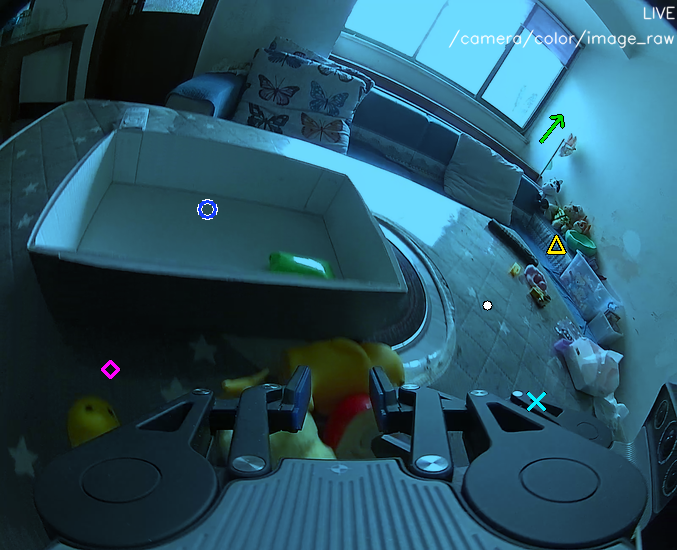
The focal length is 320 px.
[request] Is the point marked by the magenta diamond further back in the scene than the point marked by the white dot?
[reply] No
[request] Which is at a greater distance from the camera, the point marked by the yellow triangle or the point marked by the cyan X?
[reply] Checking the point marked by the yellow triangle against the point marked by the cyan X, the farther from the camera turns out to be the point marked by the yellow triangle.
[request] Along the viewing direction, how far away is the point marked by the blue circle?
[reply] The point marked by the blue circle is at a depth of 0.309 m.
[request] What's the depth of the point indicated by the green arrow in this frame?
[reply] Relative to the camera, the point indicated by the green arrow sits at a depth of 2.006 m.
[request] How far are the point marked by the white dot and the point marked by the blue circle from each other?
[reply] Going straight from the point marked by the white dot to the point marked by the blue circle covers 0.395 m.
